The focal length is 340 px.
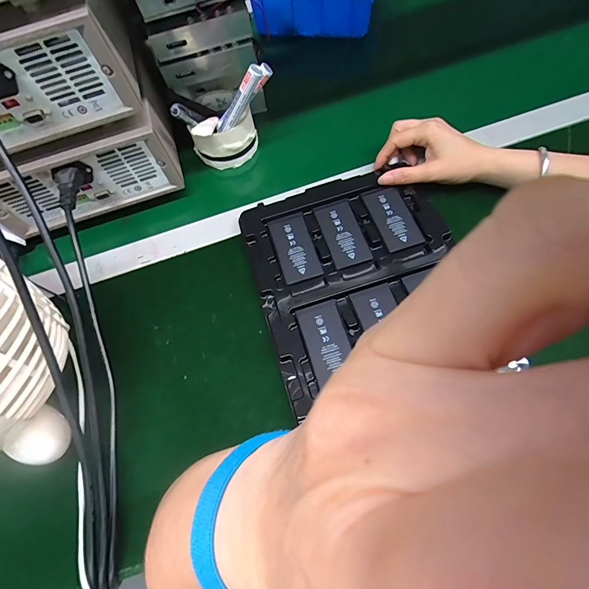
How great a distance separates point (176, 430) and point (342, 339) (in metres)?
0.185

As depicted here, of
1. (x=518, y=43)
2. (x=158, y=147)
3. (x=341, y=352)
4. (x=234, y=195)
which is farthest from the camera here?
(x=518, y=43)

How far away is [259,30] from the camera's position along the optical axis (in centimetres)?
54.2

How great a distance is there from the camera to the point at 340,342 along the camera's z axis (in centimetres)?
34.3

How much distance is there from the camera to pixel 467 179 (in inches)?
15.43

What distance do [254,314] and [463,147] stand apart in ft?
0.964

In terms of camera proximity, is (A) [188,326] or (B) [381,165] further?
(B) [381,165]

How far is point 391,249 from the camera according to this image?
38.0 centimetres

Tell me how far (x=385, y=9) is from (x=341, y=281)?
0.702 meters

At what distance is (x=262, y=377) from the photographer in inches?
13.68

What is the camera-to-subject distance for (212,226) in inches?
16.71

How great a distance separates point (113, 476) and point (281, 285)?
0.236 metres

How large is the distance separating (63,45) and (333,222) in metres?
0.290

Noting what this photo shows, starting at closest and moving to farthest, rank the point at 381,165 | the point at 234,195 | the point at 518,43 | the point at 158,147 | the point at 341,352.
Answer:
1. the point at 341,352
2. the point at 158,147
3. the point at 381,165
4. the point at 234,195
5. the point at 518,43

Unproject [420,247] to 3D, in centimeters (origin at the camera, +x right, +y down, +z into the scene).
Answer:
(13.8, -5.1, 37.6)

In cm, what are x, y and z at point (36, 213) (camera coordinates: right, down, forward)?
(-21.1, -6.7, 28.1)

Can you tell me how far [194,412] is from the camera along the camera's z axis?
34.0 centimetres

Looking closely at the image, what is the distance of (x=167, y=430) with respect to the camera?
0.335m

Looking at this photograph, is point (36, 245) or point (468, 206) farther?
point (36, 245)

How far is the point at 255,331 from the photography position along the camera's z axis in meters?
0.365

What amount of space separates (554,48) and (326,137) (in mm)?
559

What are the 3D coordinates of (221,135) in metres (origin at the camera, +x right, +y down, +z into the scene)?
(-0.090, -0.195, 0.421)

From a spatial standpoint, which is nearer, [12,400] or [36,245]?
[12,400]
